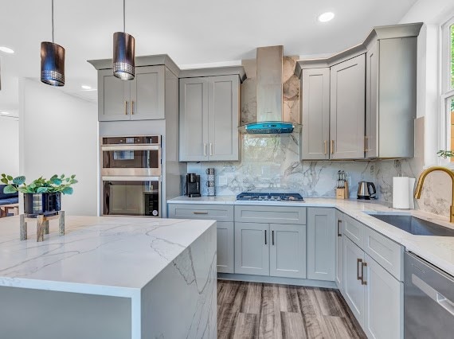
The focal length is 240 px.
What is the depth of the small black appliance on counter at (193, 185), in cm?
304.1
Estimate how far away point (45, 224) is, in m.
1.11
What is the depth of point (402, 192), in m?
2.06
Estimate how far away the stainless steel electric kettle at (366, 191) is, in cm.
274.6
